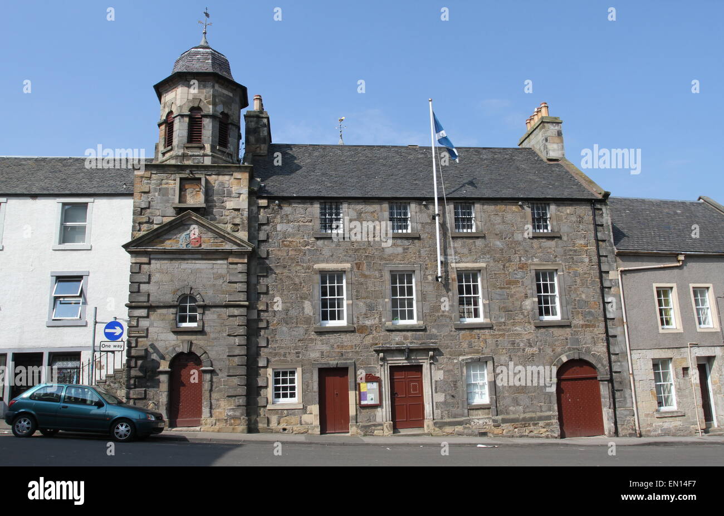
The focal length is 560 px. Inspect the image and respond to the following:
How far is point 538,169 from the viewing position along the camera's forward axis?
22.2 m

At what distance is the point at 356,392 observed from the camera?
18.0 m

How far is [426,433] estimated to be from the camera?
58.8 feet

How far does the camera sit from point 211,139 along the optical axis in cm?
1927

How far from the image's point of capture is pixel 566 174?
22.0 metres

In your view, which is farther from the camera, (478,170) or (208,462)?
(478,170)

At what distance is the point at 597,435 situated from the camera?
61.9 ft

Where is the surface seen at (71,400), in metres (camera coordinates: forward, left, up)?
(14.34, 7.50, -3.67)

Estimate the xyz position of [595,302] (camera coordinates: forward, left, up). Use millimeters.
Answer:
(19750, -8280, -1573)

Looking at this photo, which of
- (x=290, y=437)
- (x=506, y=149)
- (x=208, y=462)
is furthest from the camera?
(x=506, y=149)

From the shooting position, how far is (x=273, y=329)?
59.4ft

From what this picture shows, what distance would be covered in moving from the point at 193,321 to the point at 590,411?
13.6 meters

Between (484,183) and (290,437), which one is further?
(484,183)

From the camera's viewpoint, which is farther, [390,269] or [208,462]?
[390,269]

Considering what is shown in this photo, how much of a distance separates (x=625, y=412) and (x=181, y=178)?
17.0 meters

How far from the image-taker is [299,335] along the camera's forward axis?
1817cm

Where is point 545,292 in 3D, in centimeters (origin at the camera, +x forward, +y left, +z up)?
(1972, -651, -121)

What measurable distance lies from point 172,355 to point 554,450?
11642mm

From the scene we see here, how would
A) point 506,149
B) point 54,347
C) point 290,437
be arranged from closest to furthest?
1. point 290,437
2. point 54,347
3. point 506,149

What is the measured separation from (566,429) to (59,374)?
1777 cm

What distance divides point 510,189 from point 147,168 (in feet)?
41.7

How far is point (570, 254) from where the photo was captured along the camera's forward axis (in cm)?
1997
